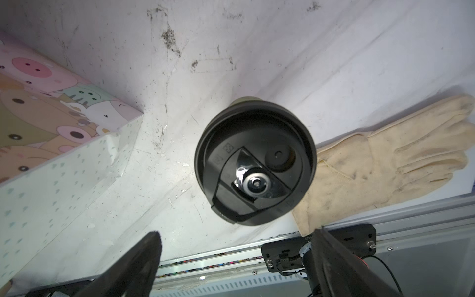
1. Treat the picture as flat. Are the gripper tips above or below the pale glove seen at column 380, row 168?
Below
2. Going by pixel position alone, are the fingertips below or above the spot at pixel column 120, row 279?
Above
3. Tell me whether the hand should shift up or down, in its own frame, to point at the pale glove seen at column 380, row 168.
Down
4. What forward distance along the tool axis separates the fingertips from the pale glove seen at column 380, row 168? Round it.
13 centimeters
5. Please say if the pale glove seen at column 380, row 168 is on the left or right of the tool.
Right
